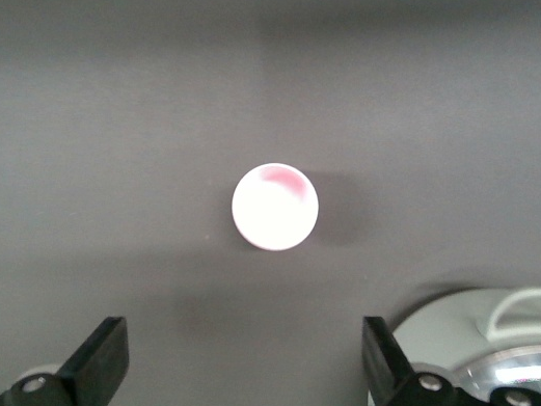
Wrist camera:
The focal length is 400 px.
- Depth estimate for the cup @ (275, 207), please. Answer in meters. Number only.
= 0.411
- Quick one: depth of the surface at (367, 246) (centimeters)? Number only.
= 43.1
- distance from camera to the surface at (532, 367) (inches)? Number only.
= 12.2
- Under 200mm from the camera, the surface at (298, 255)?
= No
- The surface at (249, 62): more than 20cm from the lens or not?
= Yes
